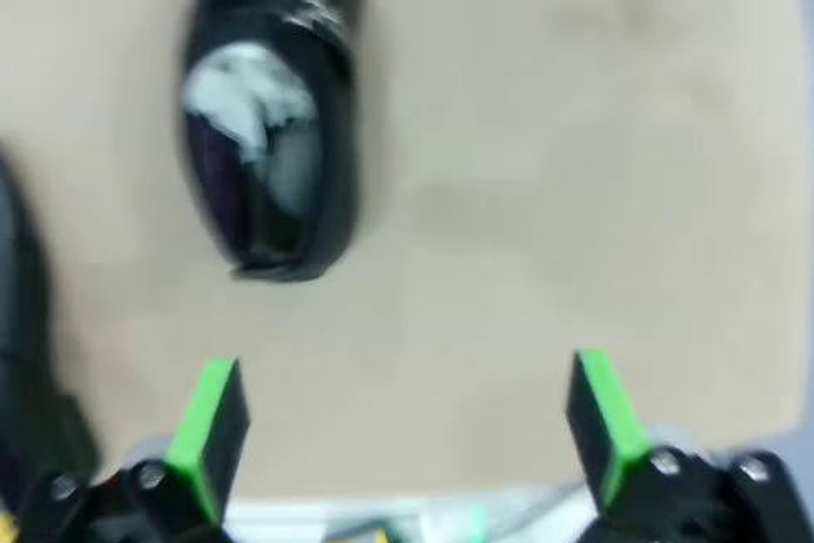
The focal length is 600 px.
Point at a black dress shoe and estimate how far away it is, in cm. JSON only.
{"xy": [268, 95], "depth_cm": 25.6}
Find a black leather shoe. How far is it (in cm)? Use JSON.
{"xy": [27, 430], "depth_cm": 32.6}
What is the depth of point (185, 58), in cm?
25.3
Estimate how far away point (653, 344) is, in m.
0.346
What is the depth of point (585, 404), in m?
0.117
